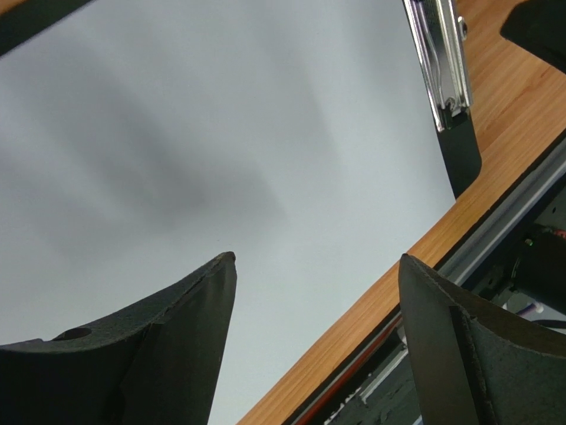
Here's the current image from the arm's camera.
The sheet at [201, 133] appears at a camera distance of 165 mm.
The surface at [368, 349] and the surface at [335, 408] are 53 mm apart.
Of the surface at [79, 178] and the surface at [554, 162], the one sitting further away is the surface at [554, 162].
